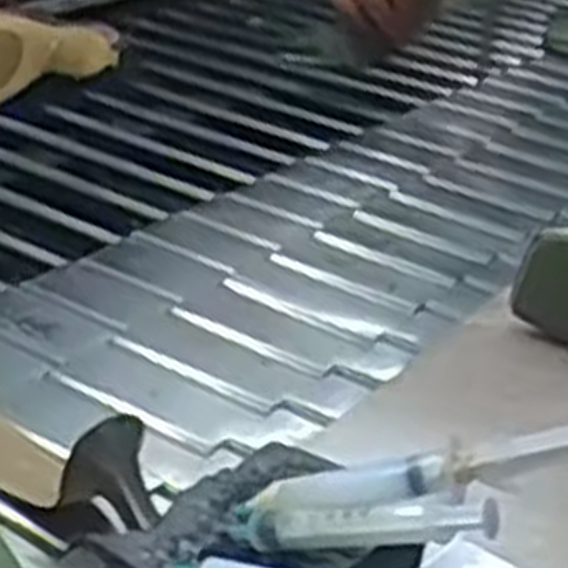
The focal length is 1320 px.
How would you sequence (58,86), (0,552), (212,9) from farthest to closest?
(212,9)
(58,86)
(0,552)

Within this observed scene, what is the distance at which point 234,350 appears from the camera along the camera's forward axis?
875mm

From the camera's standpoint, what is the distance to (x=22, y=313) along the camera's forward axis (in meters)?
0.884

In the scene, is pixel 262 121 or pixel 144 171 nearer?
pixel 144 171

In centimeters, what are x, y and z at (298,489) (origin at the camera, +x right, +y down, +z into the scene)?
(0.6, 8.4, 54.0)

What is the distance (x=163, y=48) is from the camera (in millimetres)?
1509

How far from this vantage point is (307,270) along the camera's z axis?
1.012 m

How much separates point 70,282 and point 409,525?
490 mm

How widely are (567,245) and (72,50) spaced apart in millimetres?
683

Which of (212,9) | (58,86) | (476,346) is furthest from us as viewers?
(212,9)

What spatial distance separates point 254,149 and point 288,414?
500 mm

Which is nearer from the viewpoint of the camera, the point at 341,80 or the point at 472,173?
the point at 472,173

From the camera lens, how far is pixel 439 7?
137.2cm

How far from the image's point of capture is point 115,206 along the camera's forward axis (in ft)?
3.542

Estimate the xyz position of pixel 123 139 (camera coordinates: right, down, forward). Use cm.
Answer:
(-15.3, -13.7, 126.5)

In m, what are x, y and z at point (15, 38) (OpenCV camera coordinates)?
(-0.254, -0.232, 1.254)

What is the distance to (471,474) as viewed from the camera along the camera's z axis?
0.510m

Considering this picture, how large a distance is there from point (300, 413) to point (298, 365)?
0.200ft

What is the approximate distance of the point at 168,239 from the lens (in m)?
1.031

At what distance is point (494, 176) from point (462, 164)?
32 mm

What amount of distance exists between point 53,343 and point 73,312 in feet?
0.120

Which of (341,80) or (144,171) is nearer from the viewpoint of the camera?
(144,171)

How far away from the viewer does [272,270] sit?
100.7 cm
